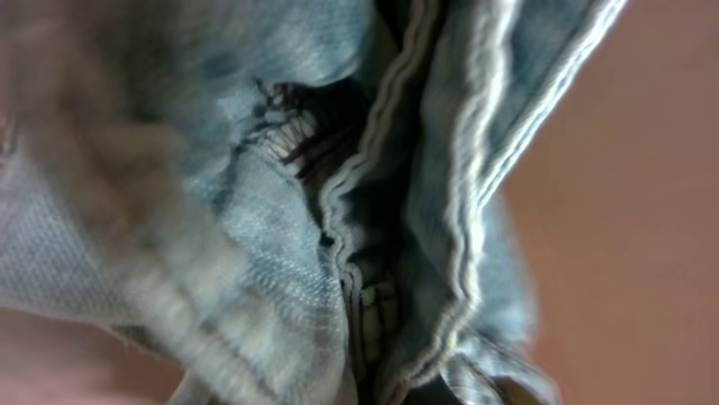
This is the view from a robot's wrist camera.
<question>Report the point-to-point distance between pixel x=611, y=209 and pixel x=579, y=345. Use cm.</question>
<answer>17.4 centimeters</answer>
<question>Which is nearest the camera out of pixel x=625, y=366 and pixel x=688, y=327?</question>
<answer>pixel x=688, y=327</answer>
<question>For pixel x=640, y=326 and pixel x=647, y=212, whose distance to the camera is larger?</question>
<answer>pixel x=640, y=326</answer>
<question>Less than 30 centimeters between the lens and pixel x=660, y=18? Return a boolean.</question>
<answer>true</answer>
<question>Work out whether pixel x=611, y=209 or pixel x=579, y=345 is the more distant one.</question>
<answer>pixel x=579, y=345</answer>
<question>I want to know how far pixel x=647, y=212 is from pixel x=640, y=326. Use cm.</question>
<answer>10.8 centimeters</answer>
